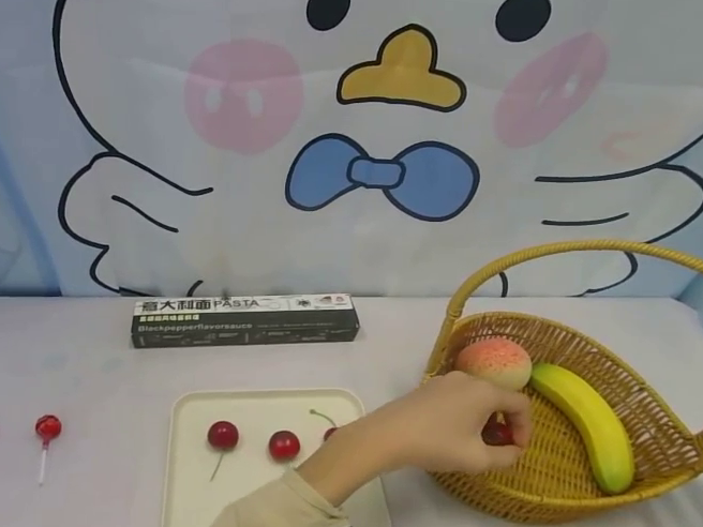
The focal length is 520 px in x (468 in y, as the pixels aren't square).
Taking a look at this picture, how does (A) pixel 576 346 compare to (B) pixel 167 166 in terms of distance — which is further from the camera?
(A) pixel 576 346

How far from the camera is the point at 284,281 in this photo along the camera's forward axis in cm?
71.4

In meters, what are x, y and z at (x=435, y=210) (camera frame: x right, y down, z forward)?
(0.093, -0.066, 0.638)

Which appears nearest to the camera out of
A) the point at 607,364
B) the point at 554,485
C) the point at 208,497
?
the point at 208,497

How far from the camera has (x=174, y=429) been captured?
20.66 inches

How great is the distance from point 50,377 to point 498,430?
0.49 m

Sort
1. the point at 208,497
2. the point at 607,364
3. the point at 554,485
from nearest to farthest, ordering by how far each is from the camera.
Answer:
the point at 208,497
the point at 554,485
the point at 607,364

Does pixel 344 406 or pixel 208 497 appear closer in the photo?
pixel 208 497

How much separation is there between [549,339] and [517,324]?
40 mm

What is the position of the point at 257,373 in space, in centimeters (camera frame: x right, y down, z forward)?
(-11.3, 14.7, 61.2)

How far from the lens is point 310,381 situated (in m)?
0.62

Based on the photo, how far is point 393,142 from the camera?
0.60 metres

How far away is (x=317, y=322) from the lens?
64.7 centimetres

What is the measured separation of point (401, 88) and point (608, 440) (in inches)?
17.49

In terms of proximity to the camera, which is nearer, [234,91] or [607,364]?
[234,91]

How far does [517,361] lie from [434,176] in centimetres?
24.1

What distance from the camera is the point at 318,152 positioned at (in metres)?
0.58

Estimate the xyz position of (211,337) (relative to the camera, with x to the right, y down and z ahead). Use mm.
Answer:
(-172, 100, 619)

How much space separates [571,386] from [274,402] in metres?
0.33

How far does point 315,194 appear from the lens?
620 millimetres

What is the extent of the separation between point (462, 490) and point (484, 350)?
0.17m

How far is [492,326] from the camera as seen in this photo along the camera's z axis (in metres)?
0.65

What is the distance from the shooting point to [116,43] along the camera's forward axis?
0.47 meters
